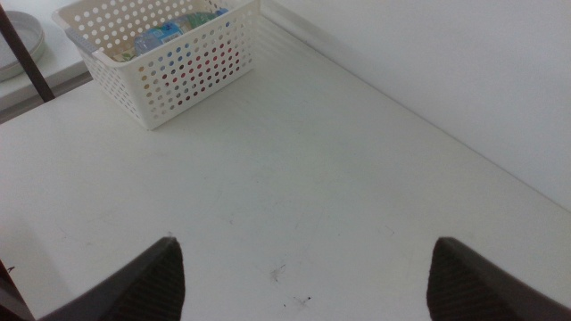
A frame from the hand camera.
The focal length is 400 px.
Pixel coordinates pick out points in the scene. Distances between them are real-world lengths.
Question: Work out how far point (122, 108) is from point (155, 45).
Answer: ~12.3 cm

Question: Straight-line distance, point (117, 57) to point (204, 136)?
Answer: ~23.0 cm

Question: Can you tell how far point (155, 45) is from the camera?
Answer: ~68.9 cm

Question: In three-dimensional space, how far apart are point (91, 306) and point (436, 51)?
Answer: ~61.9 cm

